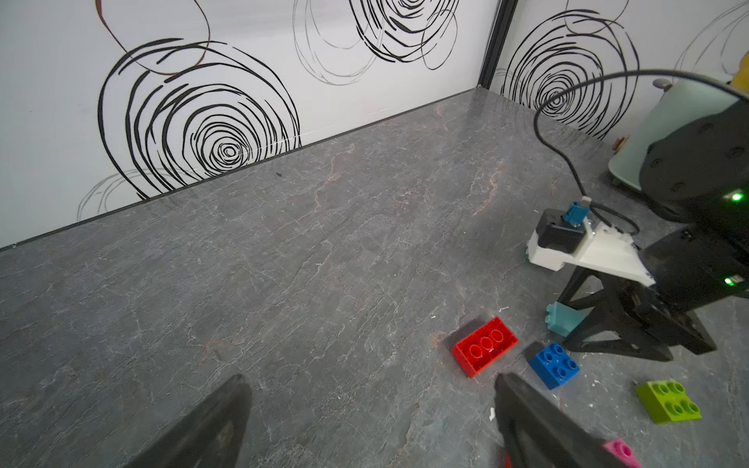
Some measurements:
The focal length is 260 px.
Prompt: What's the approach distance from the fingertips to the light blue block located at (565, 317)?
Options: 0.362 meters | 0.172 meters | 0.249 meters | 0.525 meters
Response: 0.172 meters

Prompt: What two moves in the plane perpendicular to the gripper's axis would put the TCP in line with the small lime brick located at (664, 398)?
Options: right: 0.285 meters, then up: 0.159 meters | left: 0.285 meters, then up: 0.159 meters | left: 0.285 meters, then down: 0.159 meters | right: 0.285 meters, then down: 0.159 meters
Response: right: 0.285 meters, then down: 0.159 meters

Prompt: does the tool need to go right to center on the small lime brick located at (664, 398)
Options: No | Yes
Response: Yes

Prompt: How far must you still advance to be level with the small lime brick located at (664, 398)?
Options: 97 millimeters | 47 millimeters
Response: 97 millimeters

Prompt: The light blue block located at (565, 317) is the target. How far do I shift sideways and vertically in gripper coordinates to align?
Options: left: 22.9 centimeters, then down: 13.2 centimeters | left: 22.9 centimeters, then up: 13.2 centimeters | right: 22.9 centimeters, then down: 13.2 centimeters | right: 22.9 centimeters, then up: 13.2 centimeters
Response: right: 22.9 centimeters, then down: 13.2 centimeters

